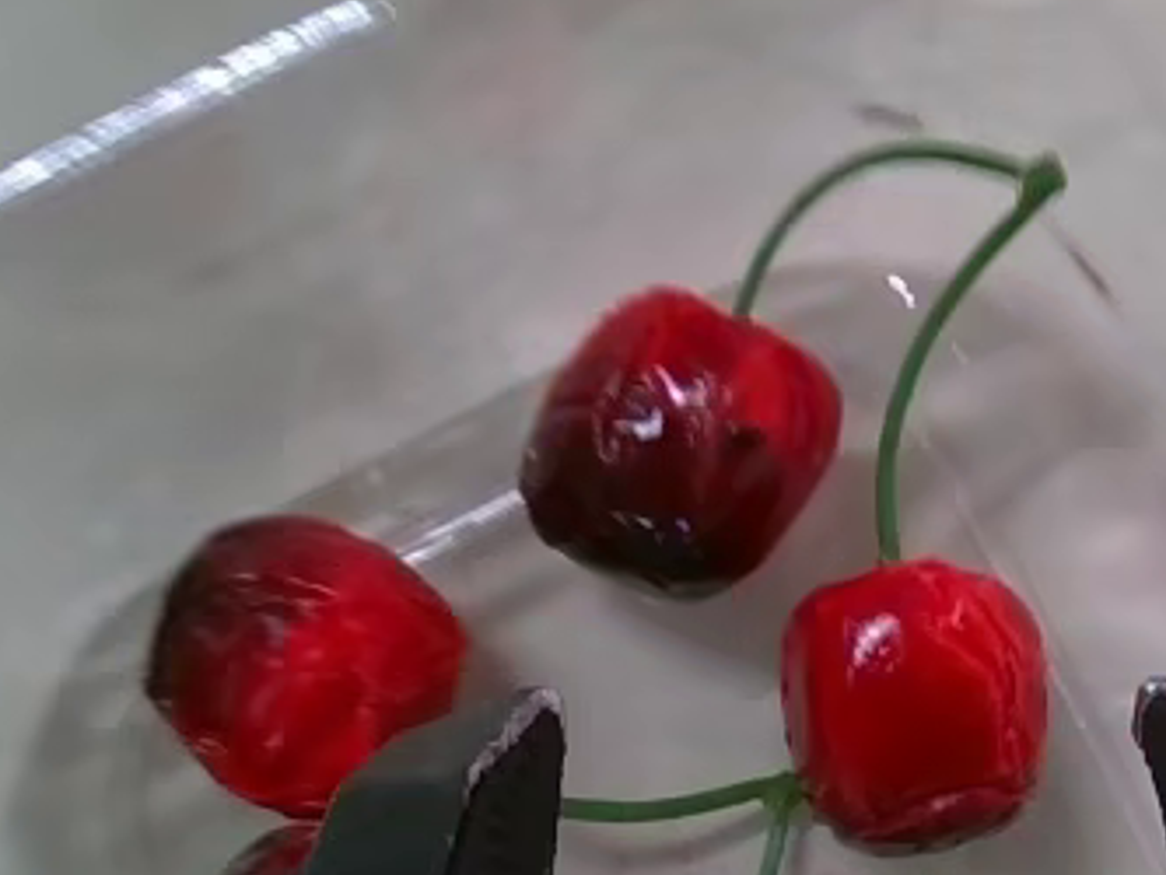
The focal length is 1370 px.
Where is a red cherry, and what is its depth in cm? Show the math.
Location: (688, 425)
Edges: (616, 572), (743, 318)
Span in pixels = sqrt((743 - 616)^2 + (572 - 318)^2) = 284 px
True span ≈ 3.0 cm
Depth = focal length * true span / span in pixels = 1370 * 3.0 / 284 = 14.5 cm
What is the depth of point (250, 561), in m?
0.149
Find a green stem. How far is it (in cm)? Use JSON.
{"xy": [884, 474], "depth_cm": 15.6}
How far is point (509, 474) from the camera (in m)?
0.160
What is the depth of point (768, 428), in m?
0.142
